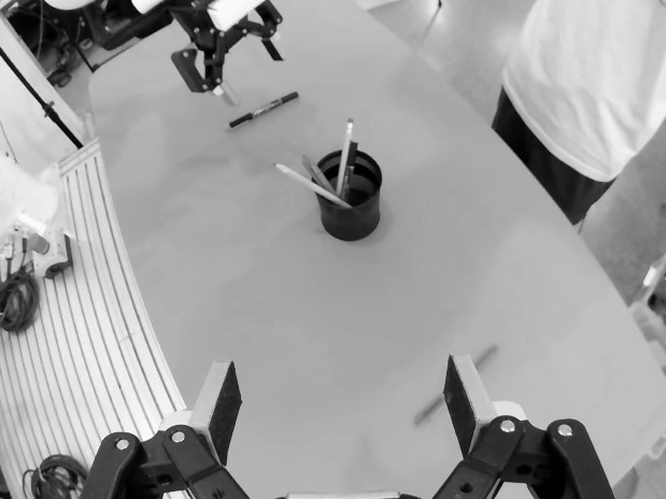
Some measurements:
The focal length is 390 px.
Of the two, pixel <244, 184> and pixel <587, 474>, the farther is pixel <244, 184>.
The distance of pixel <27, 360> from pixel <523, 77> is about 117.8 cm.
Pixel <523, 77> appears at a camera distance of 64.8 cm.
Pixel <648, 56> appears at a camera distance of 37.6 cm.
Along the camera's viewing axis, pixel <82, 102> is 202.1 cm out.
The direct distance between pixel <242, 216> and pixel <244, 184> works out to 5.5 cm.
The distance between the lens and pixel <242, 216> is 55.8 cm.
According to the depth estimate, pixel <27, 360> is 63.8 cm from the camera.
